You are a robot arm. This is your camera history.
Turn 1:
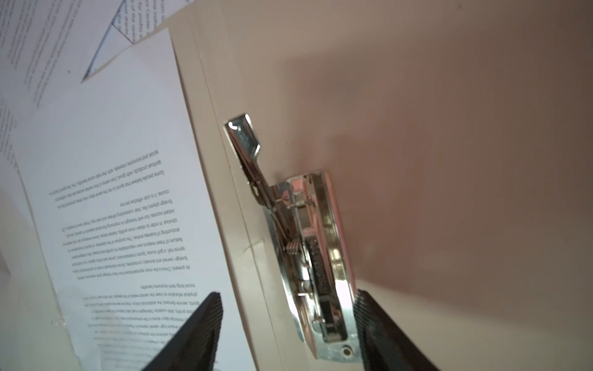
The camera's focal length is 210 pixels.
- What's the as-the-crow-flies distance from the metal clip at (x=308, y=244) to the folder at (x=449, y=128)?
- Roughly 7.9 centimetres
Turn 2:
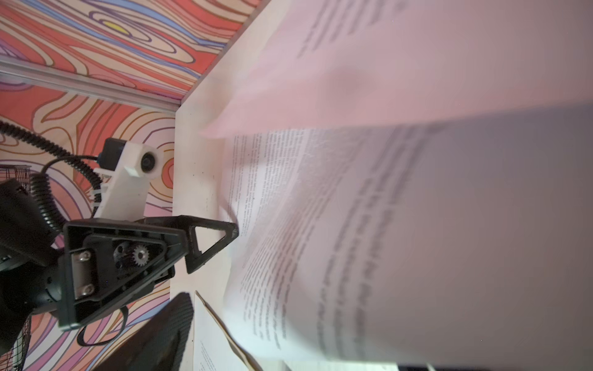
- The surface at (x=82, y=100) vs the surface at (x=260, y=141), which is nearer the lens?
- The surface at (x=260, y=141)
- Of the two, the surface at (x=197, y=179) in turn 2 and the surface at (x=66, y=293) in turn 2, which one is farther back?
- The surface at (x=197, y=179) in turn 2
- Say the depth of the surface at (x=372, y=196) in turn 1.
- Roughly 10.4 centimetres
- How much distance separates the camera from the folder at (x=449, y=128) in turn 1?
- Roughly 9.0 centimetres
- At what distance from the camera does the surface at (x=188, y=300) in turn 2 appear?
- Roughly 9.7 centimetres
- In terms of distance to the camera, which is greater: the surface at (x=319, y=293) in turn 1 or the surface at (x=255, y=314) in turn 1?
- The surface at (x=255, y=314) in turn 1
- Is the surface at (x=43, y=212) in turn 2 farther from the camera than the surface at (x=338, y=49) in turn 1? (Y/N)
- Y
